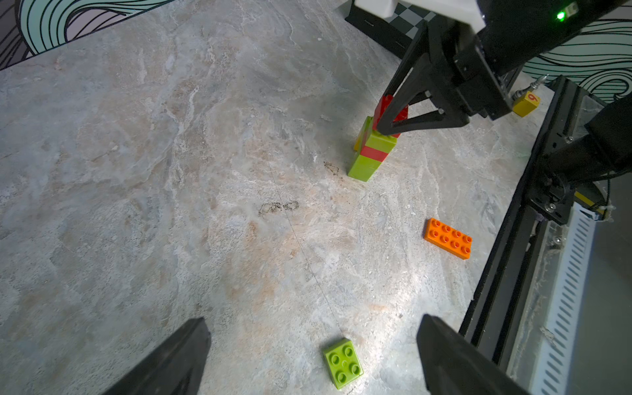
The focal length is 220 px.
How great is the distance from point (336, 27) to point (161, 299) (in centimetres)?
55.6

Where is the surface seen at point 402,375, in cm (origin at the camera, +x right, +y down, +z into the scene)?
(10.4, 18.8, 25.4)

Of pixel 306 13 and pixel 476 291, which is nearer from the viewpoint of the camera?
pixel 476 291

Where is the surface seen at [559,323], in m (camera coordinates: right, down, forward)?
(0.333, 0.153, 0.297)

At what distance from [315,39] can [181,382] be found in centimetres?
53.0

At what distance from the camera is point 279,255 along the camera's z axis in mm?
284

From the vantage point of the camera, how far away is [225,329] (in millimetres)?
247

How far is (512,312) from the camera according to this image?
293 mm

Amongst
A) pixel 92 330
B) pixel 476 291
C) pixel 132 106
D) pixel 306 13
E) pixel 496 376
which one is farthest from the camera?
pixel 306 13

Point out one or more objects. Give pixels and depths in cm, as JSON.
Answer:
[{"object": "small lime green square brick", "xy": [343, 362], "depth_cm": 24.5}]

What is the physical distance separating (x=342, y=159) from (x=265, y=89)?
180mm

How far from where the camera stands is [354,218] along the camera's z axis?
31.6 centimetres

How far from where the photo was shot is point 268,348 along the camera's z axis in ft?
0.809

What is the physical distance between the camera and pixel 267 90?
0.384 meters

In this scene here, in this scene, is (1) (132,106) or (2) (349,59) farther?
(2) (349,59)

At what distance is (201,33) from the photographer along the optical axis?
1.357 feet

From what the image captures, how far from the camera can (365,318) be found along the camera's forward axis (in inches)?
10.67

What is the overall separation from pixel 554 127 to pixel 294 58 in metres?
0.533
